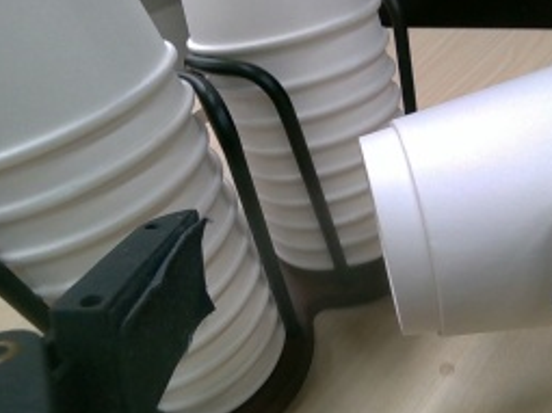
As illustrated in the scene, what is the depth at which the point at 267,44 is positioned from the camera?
0.18 metres

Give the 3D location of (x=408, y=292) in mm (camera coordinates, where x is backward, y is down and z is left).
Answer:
(-114, 22, -33)

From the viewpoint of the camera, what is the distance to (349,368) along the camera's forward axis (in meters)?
0.21

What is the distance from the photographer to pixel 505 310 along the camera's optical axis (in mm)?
113

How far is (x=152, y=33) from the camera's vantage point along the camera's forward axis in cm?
15.2

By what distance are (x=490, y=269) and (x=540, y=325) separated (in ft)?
0.09

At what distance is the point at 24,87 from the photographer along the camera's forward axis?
0.12m

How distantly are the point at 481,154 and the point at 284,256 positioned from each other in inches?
5.87

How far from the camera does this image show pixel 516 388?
0.578 feet

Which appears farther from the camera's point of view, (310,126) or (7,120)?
(310,126)

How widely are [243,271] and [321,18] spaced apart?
0.10 meters

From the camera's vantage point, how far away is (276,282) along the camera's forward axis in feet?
0.66

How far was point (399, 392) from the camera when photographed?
0.631 ft

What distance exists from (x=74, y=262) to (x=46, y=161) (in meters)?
0.03

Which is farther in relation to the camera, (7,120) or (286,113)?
(286,113)

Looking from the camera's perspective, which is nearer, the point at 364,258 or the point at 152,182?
the point at 152,182

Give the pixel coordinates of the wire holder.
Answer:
(254, 163)

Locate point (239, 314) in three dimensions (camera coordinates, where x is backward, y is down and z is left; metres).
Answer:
(-0.187, 0.042, 0.014)
